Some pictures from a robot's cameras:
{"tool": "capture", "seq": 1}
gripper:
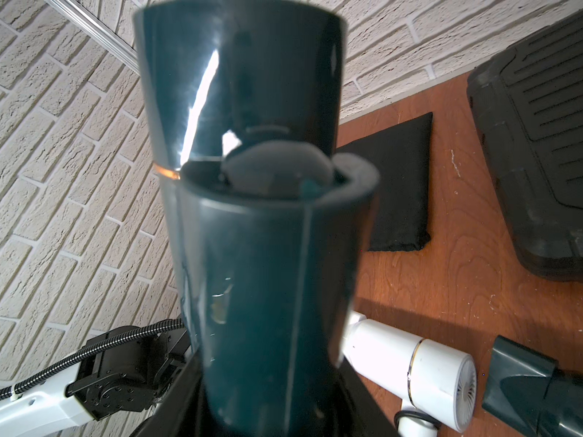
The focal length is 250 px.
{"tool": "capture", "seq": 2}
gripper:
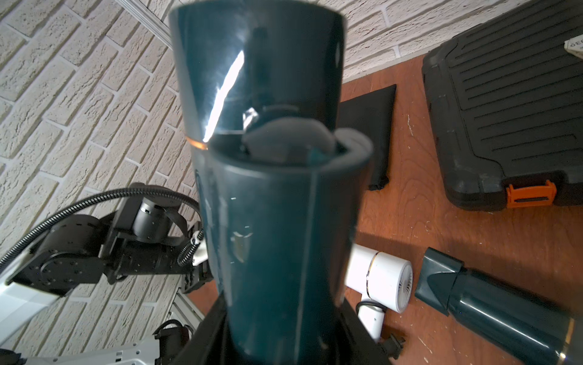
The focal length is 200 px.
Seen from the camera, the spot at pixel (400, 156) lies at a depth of 39.6 cm.
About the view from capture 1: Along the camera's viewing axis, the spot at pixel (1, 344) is 46.7 cm out.
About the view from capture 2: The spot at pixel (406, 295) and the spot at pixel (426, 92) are 30.2 cm apart.
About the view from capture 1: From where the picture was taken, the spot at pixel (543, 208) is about 24.6 cm away.
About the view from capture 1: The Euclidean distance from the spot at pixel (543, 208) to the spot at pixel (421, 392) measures 19.7 cm.
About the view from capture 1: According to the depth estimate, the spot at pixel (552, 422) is 21.1 cm from the camera.
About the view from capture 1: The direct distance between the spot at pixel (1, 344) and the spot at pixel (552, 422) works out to 86.2 cm.
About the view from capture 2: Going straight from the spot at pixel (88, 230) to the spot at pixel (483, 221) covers 52.6 cm.
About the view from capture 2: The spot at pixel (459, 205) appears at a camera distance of 28.0 cm.
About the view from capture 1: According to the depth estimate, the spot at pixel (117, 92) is 66.1 cm from the camera.
